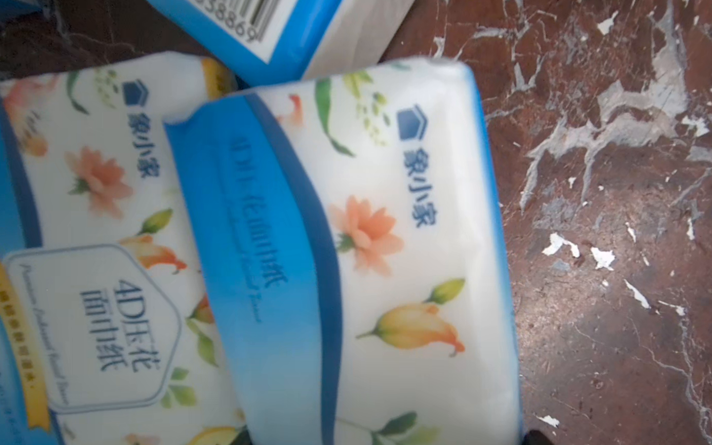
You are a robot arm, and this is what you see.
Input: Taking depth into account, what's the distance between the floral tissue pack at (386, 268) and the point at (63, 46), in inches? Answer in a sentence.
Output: The straight-line distance between the floral tissue pack at (386, 268) and the point at (63, 46) is 7.3 inches.
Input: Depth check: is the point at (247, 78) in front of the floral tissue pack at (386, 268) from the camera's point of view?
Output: Nope.
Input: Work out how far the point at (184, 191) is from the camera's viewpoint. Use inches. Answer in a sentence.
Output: The distance from the camera to the point at (184, 191) is 3.2 inches.
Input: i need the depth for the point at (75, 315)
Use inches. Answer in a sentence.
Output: Judging by eye, the point at (75, 315) is 4.0 inches from the camera.
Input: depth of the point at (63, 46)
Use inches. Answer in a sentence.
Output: The depth of the point at (63, 46) is 6.8 inches.
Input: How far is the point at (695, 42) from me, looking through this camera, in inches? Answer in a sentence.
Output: In camera coordinates, the point at (695, 42) has a depth of 5.4 inches.
